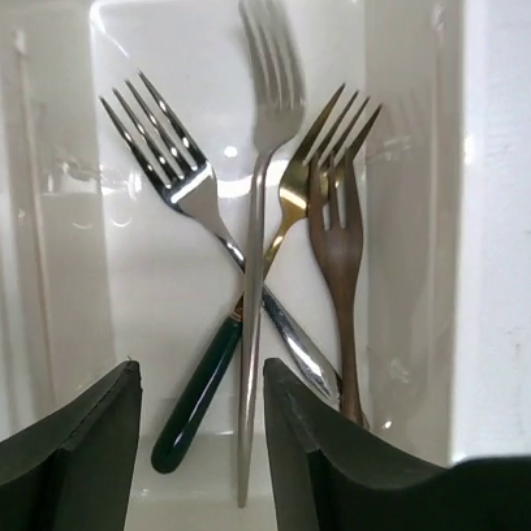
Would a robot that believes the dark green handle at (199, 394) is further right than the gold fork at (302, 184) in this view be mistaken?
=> yes
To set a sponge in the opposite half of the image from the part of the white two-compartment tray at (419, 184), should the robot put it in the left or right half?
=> left
